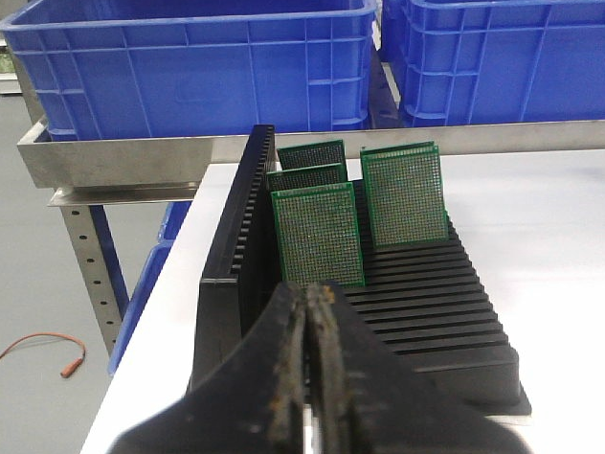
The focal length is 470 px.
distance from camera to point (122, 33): 51 cm.
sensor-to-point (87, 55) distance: 53 cm.
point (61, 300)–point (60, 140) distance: 109 cm.
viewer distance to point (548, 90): 56 cm.
